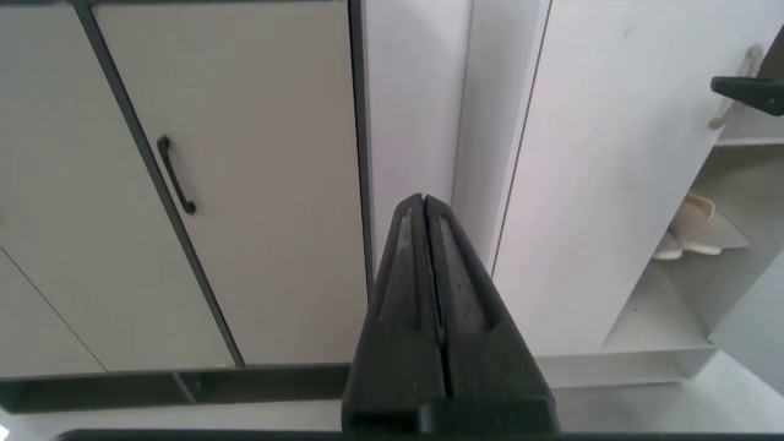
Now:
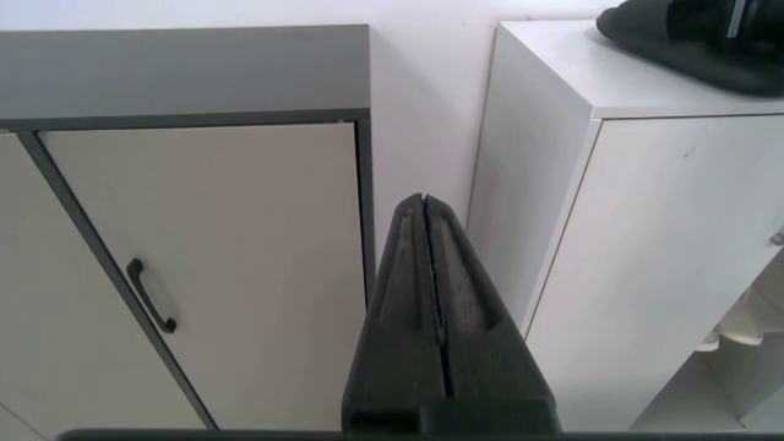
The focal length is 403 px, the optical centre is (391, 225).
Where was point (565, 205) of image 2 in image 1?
[526, 70]
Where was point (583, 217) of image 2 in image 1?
[542, 82]
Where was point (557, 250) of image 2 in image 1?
[523, 117]
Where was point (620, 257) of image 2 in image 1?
[576, 126]
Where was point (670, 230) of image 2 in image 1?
[617, 98]
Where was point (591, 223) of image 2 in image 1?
[548, 89]
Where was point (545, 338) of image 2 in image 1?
[518, 214]
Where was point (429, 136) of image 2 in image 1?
[420, 62]
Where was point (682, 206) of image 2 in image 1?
[625, 73]
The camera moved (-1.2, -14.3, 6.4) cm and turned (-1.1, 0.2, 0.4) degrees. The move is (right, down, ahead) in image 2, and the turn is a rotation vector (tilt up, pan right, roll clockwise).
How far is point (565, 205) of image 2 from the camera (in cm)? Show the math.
Match in image 1: (526, 70)
Lens distortion: small
Without the rotation = (526, 70) rotated by (1.1, -0.2, -0.4) degrees = (524, 60)
Parallax in y = 60 - 205 = -145 px
Pixels from centre = 60 - 225 = -165 px
Depth = (focal length * move down - pixels from centre * move ahead) / parallax = (403 * (-14.3) - (-165) * 6.4) / (-145) = (-5762.9 - (-1056)) / (-145) = -4706.9 / (-145) = 32.5 cm
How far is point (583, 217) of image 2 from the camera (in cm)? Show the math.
Match in image 1: (542, 82)
Lens distortion: small
Without the rotation = (542, 82) rotated by (1.1, -0.2, -0.4) degrees = (540, 72)
Parallax in y = 72 - 217 = -145 px
Pixels from centre = 72 - 225 = -153 px
Depth = (focal length * move down - pixels from centre * move ahead) / parallax = (403 * (-14.3) - (-153) * 6.4) / (-145) = (-5762.9 - (-979.2)) / (-145) = -4783.7 / (-145) = 33.0 cm
